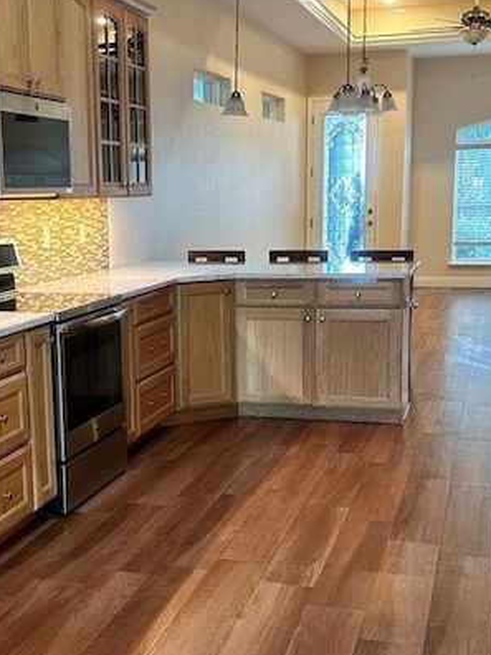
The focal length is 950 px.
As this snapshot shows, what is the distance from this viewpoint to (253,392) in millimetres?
5667

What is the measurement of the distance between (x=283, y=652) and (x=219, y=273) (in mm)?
2995

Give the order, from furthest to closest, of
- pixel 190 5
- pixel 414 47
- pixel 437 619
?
pixel 414 47
pixel 190 5
pixel 437 619

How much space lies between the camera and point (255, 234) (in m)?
9.26

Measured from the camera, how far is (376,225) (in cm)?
1153

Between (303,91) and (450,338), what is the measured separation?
4.21m

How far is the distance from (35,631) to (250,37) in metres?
6.89

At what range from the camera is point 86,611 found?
10.2 ft

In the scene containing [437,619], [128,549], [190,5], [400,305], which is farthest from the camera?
[190,5]

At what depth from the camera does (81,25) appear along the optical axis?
15.6 feet

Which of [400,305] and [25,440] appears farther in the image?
[400,305]

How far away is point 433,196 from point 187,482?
8617 millimetres

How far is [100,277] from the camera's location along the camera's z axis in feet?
17.5

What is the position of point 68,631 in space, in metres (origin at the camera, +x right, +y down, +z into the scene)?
(-0.56, 0.97, 2.96)

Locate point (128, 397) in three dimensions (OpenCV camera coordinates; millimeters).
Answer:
(-587, 350, 4694)

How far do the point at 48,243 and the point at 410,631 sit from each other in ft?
9.40

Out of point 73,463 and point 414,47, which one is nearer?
point 73,463

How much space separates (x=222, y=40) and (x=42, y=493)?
5.10 meters

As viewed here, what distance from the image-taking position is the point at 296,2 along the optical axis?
7.83 metres

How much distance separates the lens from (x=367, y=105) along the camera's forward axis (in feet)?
19.7

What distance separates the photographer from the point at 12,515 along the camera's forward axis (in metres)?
3.52

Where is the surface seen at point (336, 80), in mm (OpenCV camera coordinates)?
(1054, -2908, 11422)

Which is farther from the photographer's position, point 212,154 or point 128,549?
point 212,154
